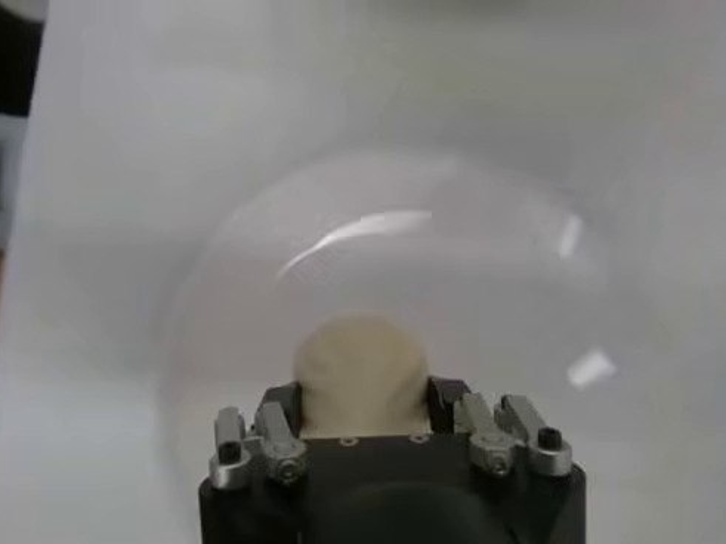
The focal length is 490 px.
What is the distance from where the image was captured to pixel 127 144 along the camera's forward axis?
1.064 feet

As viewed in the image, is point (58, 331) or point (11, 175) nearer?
point (58, 331)

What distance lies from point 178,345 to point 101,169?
13.0cm

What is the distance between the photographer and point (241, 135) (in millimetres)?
336

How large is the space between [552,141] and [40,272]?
1.219ft

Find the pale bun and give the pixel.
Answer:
[363, 370]

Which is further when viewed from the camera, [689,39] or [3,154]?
[3,154]

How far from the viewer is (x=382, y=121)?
0.352m

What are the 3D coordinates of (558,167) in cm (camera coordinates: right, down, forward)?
(14.4, -7.7, 36.9)

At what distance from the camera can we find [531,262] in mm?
349

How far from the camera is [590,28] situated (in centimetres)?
38.4

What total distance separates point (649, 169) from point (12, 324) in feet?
1.529

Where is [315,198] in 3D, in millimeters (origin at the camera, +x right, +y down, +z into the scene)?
(-32, -48, 323)

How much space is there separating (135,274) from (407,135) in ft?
0.696

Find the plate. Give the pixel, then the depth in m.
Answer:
[500,280], 0.346 m

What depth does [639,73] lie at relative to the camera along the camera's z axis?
0.386 m

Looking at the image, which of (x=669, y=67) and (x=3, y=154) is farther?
(x=3, y=154)

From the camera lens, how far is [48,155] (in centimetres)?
31.6

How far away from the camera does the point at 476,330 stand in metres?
0.343
